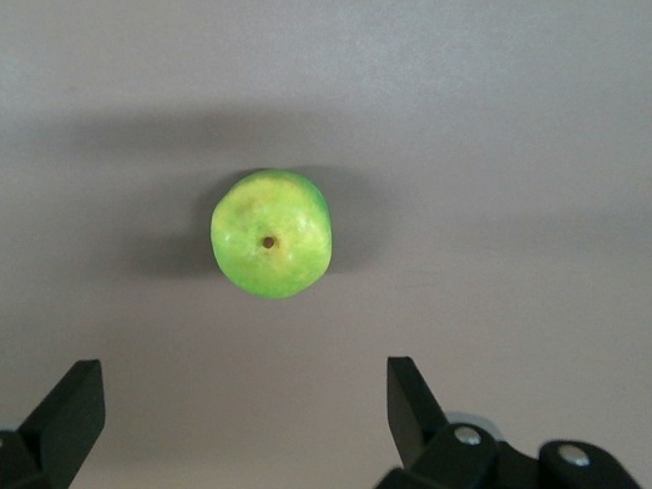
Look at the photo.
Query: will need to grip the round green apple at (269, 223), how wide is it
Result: approximately 2.9in
